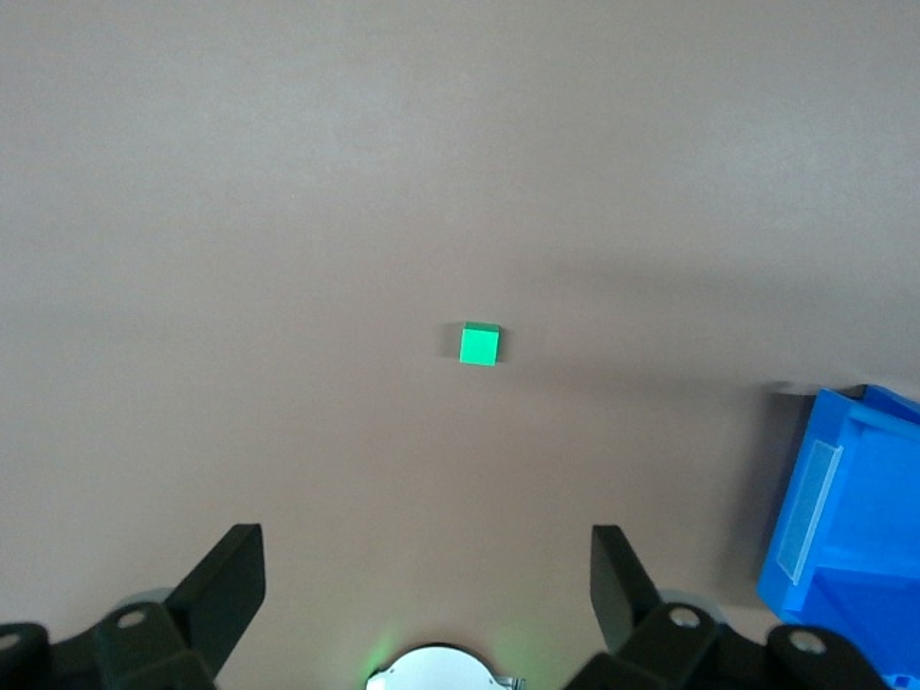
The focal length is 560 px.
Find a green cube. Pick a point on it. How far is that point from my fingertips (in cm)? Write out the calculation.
Where the fingertips would meet: at (429, 561), depth ~ 16.4 cm
Green cube: at (480, 337), depth ~ 55.1 cm
Ahead = object depth - fingertip depth = 55.1 - 16.4 = 38.7 cm
Right of the fingertips ~ 2.7 cm
Down from the fingertips ~ -7.6 cm
Total distance = sqrt(ahead**2 + right**2 + down**2) = sqrt(38.7**2 + 2.7**2 + (-7.6)**2) = 39.5 cm
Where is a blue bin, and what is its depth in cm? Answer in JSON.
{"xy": [841, 568], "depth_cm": 60.8}
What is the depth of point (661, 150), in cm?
51.2
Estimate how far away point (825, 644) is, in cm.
9.5
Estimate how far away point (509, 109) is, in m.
0.510
